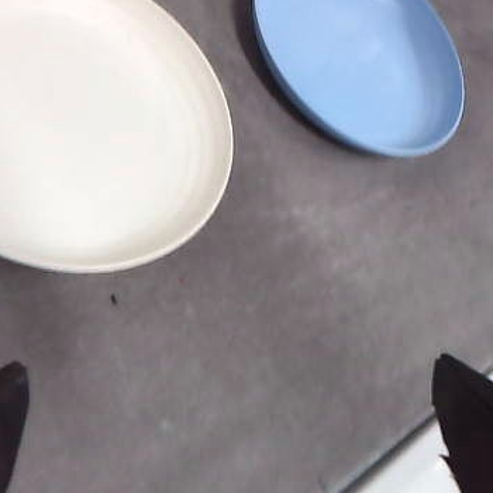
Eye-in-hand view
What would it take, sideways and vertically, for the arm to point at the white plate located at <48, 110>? 11.1 cm to the left and 0.1 cm up
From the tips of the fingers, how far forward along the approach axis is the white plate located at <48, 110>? Approx. 27.6 cm
